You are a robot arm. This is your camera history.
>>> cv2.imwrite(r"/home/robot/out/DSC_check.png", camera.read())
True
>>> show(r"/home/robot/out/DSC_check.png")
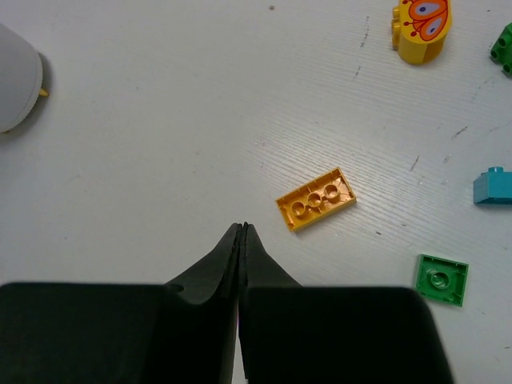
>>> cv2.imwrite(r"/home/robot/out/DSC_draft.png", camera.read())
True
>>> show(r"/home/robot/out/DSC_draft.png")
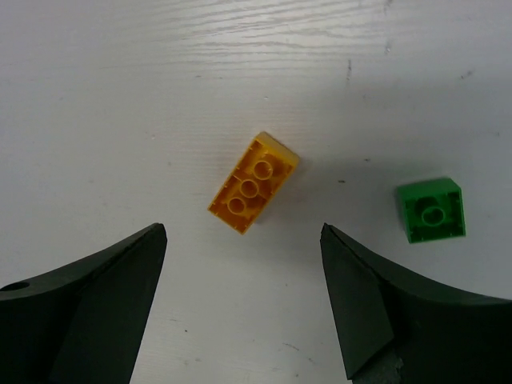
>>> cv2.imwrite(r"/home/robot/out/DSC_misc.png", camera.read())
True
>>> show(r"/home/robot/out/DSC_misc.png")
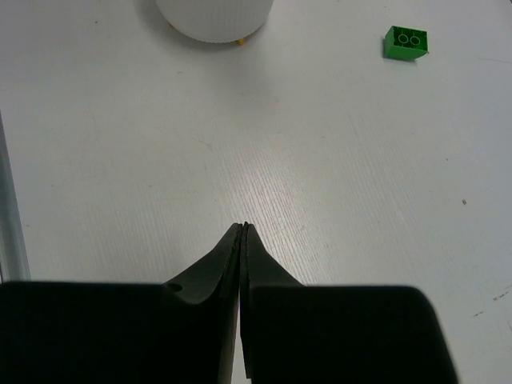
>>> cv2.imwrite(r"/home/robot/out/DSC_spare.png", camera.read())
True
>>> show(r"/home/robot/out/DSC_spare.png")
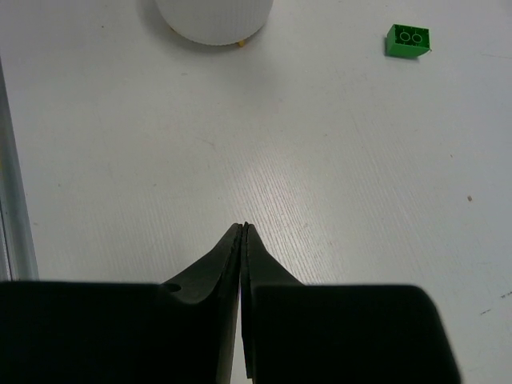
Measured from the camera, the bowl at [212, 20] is 336 mm away.
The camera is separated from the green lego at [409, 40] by 402 mm.
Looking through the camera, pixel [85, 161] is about 347 mm away.
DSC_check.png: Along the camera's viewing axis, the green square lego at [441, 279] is 241 mm out.
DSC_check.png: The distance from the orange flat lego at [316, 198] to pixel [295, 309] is 255 mm.
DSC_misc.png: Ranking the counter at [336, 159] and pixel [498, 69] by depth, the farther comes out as pixel [498, 69].
